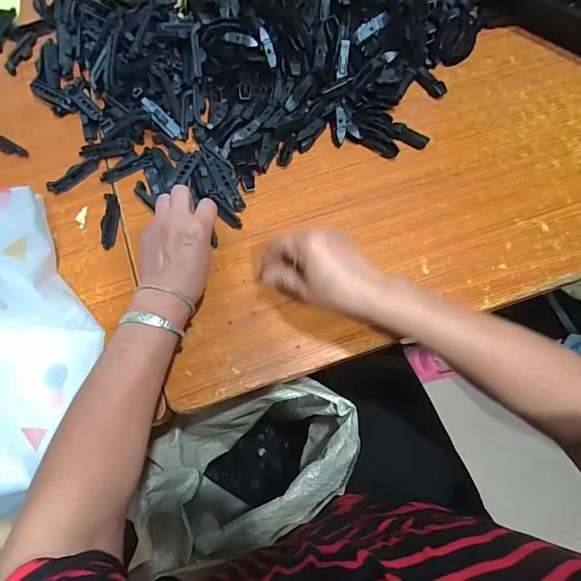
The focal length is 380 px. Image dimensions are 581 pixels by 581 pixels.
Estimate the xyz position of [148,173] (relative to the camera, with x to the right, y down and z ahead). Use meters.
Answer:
(-0.190, -0.151, 0.502)

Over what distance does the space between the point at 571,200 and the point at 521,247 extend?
0.094 m

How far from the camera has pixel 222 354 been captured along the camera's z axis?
424mm

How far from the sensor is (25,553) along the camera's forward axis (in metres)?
0.223

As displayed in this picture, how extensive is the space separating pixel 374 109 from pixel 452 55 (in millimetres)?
143

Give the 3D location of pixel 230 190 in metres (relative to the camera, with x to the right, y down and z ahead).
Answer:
(-0.079, -0.123, 0.486)

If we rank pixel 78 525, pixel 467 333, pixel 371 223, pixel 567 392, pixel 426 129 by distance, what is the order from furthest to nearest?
pixel 426 129, pixel 371 223, pixel 467 333, pixel 567 392, pixel 78 525

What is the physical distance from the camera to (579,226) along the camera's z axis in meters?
0.487

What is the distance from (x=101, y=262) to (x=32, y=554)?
0.321 meters

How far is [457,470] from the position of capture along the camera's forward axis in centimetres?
49.8

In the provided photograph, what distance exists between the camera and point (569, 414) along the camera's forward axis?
0.965ft

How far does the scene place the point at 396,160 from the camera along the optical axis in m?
0.522

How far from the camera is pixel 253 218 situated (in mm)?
486

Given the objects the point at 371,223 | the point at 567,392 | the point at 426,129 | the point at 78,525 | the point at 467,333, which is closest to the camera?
the point at 78,525

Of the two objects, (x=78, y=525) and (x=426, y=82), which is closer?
(x=78, y=525)

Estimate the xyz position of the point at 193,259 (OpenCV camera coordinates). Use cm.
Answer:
(-10.2, -3.0, 39.0)

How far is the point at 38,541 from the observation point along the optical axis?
229mm

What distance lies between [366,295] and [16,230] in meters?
0.353

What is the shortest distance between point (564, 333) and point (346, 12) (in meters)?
0.658

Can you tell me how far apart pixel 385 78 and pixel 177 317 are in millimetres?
405

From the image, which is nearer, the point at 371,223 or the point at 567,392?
the point at 567,392

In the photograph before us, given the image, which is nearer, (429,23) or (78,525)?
(78,525)

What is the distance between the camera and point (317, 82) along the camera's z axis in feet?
1.764
